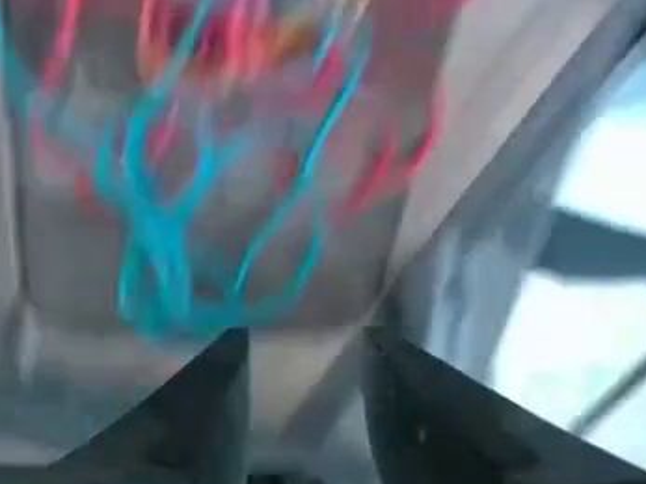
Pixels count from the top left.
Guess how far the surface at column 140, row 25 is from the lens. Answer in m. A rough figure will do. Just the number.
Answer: 0.14
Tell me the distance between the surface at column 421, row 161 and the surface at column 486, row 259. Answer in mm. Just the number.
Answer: 50
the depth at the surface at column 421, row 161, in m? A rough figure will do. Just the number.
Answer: 0.20
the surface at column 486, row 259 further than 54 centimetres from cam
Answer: No
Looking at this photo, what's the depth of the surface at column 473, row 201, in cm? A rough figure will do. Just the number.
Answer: 21
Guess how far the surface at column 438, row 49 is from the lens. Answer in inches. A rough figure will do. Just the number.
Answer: 7
